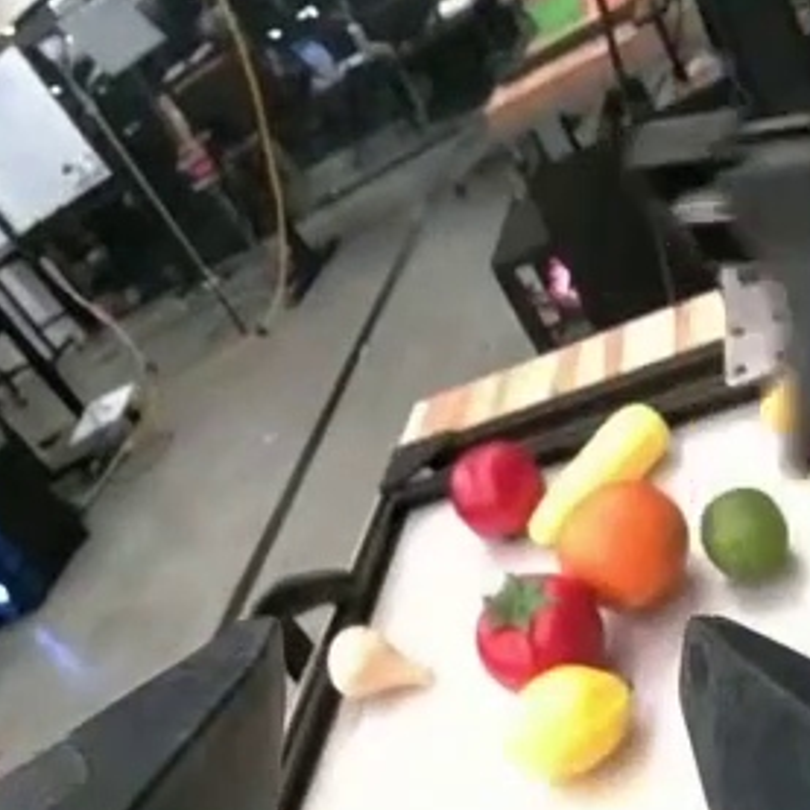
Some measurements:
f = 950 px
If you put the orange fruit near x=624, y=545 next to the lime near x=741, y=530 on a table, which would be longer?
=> orange fruit
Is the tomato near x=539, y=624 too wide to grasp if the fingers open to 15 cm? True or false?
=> False
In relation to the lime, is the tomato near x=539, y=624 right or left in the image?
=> left
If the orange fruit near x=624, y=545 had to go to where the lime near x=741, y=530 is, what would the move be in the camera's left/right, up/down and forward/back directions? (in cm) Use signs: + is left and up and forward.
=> (-6.0, 0.9, -1.6)
